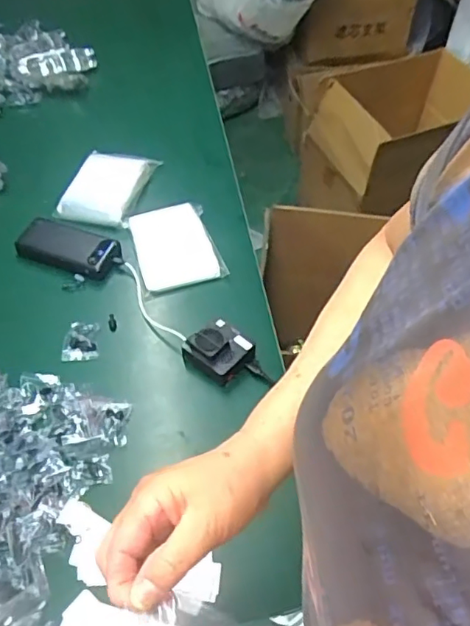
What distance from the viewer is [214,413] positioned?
2.342ft

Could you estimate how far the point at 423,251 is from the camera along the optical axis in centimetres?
23.1

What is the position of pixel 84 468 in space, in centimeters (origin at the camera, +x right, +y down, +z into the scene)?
(-18.3, 18.9, 64.5)

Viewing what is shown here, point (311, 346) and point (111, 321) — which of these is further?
point (111, 321)

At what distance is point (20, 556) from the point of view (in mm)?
577

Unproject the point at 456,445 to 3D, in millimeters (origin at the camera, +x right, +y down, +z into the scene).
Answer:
(76, 46, 188)

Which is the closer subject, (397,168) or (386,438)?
(386,438)

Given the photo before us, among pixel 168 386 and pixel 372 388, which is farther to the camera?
pixel 168 386

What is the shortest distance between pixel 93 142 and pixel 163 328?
2.698 ft

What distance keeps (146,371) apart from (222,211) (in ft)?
1.09

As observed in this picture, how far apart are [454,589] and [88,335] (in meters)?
0.67

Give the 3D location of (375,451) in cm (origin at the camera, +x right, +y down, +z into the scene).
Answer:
(5.7, 5.6, 22.0)

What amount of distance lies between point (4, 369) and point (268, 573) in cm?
44.9

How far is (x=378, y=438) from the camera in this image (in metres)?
0.22

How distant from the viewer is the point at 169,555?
322 mm

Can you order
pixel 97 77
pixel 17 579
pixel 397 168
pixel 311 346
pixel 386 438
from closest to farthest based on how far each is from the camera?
1. pixel 386 438
2. pixel 311 346
3. pixel 17 579
4. pixel 97 77
5. pixel 397 168

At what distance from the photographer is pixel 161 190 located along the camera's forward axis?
3.128ft

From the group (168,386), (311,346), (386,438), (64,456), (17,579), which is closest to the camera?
(386,438)

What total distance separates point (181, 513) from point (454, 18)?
107.40 inches

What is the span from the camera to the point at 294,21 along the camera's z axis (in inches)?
89.41

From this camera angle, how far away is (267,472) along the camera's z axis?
35.3 cm

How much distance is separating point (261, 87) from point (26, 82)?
1791mm

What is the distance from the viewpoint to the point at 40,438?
26.34 inches
